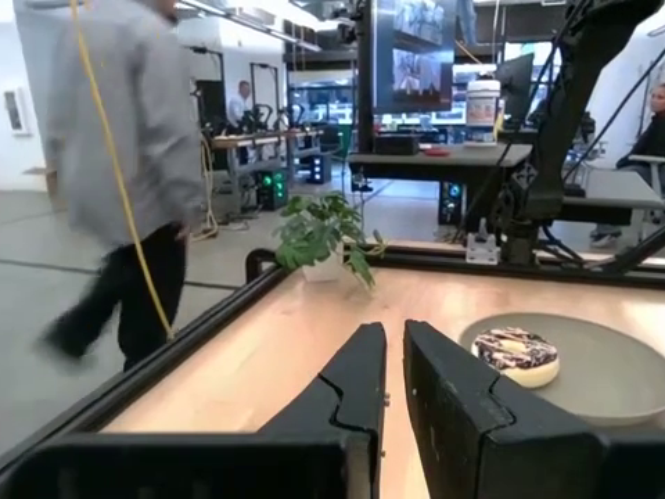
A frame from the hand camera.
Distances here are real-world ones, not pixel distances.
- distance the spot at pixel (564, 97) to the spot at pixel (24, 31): 569cm.
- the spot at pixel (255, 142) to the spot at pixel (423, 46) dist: 307cm.
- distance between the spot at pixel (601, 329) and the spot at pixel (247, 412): 38cm.
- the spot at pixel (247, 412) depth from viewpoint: 40cm.
